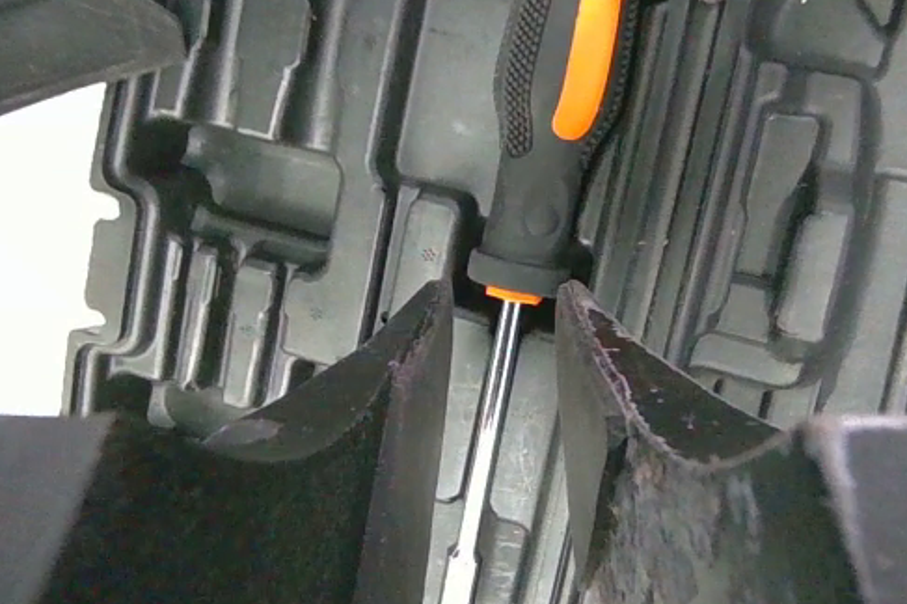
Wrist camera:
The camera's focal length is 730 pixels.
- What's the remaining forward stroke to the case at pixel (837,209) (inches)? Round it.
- Around 1 inch to go.
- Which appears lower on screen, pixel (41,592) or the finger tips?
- In the shot, pixel (41,592) appears lower than the finger tips.
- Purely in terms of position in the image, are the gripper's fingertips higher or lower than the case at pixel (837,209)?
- The gripper's fingertips are lower in the image.
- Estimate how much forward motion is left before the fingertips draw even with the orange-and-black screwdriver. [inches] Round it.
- 2 inches forward.
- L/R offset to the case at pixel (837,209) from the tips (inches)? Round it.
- Approximately 3 inches right.
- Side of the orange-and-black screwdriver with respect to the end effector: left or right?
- The answer is right.
